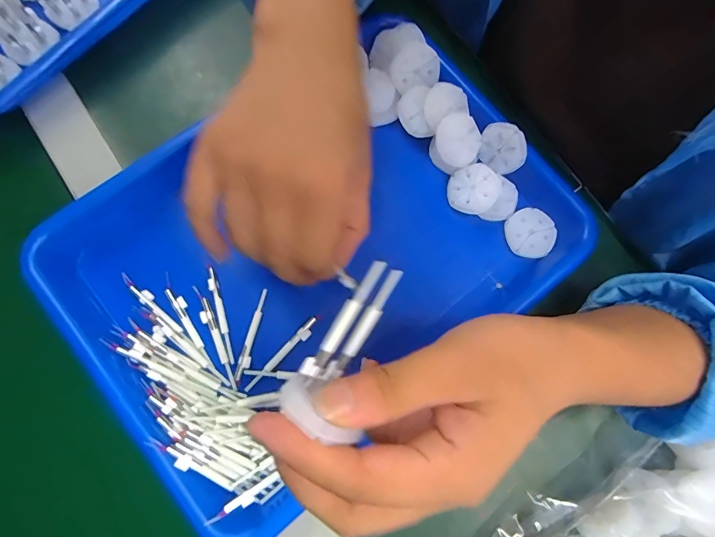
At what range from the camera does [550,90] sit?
299 millimetres

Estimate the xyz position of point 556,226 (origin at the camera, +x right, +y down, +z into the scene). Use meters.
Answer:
(0.151, -0.031, 0.295)

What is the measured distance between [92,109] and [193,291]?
17.2 centimetres

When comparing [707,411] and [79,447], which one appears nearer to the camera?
[707,411]

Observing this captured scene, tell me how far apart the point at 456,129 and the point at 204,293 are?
217 millimetres

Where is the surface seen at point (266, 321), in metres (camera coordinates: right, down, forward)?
(-0.063, 0.037, 0.281)

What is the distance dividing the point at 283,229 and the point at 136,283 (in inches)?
5.37

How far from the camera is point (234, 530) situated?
0.232m

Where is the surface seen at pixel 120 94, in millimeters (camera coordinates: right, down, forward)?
(-189, -139, 333)

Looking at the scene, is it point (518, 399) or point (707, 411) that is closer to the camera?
point (518, 399)

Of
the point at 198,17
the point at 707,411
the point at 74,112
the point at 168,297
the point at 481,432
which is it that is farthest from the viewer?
the point at 198,17

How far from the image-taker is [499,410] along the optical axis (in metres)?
0.157

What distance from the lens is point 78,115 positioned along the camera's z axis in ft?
1.075

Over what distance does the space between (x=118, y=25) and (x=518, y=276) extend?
0.378 m

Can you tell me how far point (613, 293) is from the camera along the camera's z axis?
250mm

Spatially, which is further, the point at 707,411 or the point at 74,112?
the point at 74,112

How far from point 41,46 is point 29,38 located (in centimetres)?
1.0

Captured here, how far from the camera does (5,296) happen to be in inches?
16.07

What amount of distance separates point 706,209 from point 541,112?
0.140 metres

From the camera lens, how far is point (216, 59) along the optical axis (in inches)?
13.68

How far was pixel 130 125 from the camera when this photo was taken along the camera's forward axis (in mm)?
319

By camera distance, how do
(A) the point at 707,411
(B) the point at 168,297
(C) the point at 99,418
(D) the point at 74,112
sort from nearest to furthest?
1. (A) the point at 707,411
2. (B) the point at 168,297
3. (D) the point at 74,112
4. (C) the point at 99,418

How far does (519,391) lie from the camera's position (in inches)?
6.33
